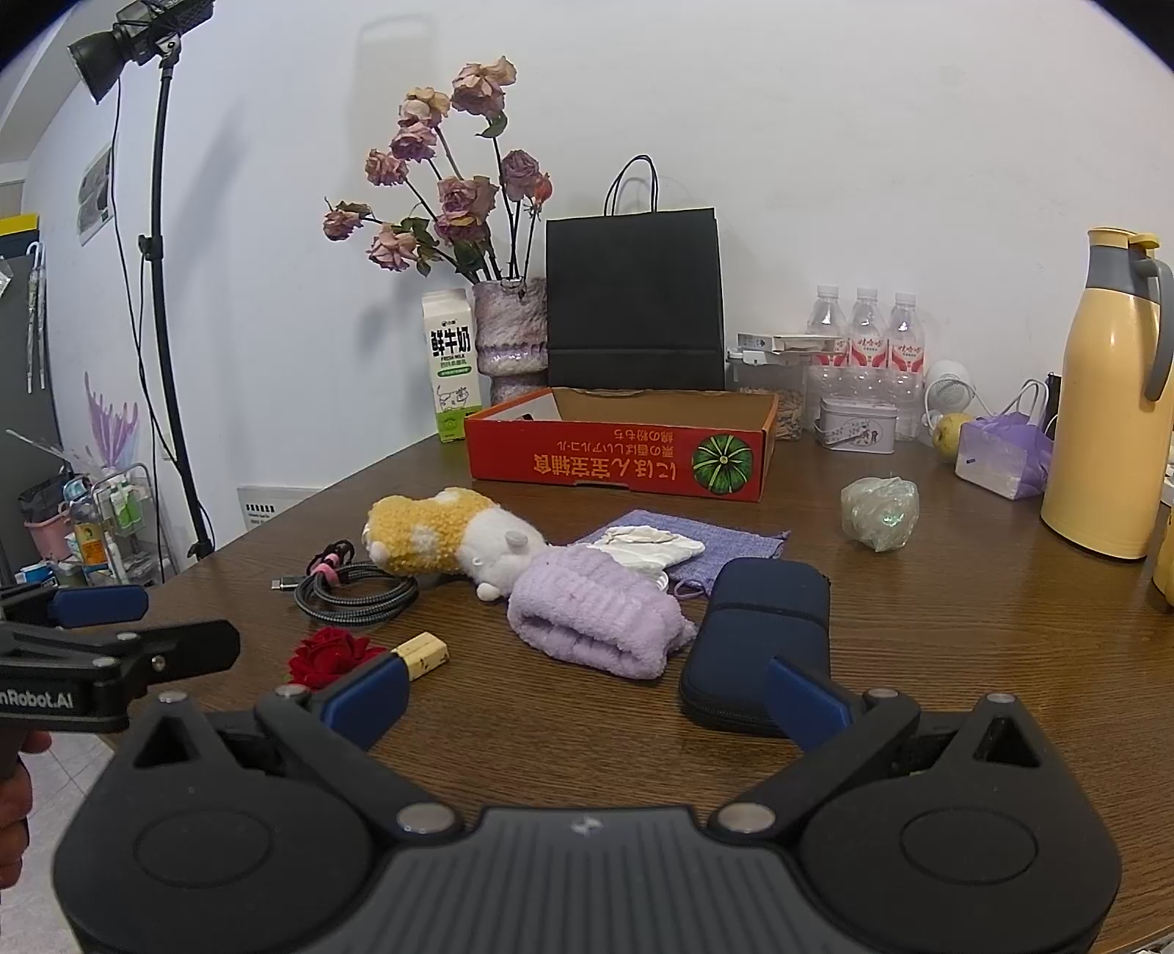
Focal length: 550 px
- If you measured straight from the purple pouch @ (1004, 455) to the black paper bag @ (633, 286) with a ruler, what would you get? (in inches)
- ~20.5 in
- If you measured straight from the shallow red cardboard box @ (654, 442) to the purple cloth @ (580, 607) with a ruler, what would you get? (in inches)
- ~10.8 in
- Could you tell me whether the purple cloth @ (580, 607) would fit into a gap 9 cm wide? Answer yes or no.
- yes
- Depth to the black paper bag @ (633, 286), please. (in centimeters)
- ~69.2 cm
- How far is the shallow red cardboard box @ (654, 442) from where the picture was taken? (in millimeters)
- ~511 mm
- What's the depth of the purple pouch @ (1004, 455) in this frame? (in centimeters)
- ~47.6 cm
